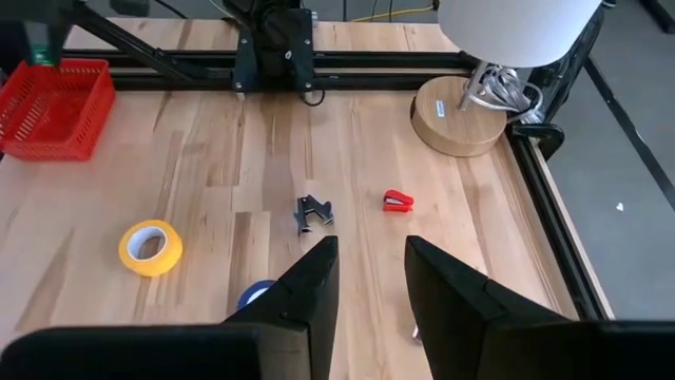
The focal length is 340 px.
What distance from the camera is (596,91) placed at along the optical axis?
2.00 m

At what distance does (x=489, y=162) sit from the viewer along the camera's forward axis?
0.52 metres

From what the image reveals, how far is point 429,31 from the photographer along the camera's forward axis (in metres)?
0.68

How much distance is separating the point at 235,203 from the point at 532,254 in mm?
396

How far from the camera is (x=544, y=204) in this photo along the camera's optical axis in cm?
47.2

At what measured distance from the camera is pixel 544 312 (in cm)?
6.1

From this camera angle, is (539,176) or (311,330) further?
(539,176)

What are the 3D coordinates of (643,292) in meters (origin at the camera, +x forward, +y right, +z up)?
(1.369, 1.217, -0.414)

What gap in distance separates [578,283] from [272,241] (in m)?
0.38

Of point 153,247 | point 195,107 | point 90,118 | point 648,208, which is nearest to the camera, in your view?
point 153,247

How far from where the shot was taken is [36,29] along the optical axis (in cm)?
31.8

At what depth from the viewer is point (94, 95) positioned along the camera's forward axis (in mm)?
473

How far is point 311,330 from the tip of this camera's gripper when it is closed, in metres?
0.05

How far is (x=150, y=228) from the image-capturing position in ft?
1.32

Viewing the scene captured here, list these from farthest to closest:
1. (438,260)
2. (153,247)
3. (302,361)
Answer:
1. (153,247)
2. (438,260)
3. (302,361)

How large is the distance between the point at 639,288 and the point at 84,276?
5.984 feet

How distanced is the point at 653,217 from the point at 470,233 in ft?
5.51

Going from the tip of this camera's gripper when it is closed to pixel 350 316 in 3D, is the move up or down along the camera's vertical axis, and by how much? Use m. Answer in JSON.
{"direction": "down", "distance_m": 0.126}

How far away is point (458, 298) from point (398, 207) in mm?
392

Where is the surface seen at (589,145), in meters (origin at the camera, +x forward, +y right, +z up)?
(1.767, 1.284, 0.237)

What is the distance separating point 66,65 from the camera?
0.51 m

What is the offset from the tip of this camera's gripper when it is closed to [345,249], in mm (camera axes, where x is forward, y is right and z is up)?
(323, -7, -56)

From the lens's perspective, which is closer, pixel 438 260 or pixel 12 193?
pixel 438 260

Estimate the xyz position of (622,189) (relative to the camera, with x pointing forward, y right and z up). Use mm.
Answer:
(1631, 1349, 5)

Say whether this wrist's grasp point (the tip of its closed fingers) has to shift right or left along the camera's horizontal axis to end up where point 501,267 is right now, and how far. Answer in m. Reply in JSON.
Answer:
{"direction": "right", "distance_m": 0.191}

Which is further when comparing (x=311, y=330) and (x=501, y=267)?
(x=501, y=267)

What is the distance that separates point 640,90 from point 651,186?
0.75 meters
